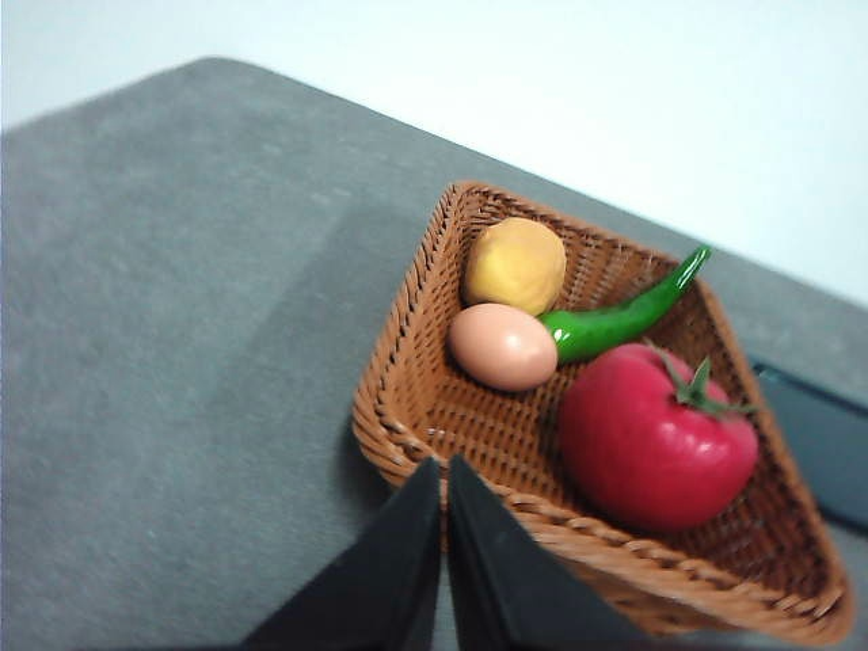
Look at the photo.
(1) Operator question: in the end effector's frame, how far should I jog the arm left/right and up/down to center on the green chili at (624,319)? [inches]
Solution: 4.5 in to the right; 2.5 in down
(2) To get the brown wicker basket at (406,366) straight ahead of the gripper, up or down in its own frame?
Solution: down
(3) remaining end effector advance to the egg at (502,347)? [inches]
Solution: 7.2 in
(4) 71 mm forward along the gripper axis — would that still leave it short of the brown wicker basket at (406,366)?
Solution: yes
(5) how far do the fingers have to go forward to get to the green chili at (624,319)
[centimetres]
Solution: 26.5 cm
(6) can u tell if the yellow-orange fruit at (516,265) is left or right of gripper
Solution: right
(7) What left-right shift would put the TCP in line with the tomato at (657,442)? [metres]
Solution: 0.084 m to the right
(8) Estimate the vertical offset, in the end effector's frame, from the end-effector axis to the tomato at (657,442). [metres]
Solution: 0.060 m down
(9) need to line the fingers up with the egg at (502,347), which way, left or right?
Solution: right
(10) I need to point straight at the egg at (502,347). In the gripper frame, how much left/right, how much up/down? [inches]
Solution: 1.1 in to the right; 1.9 in down
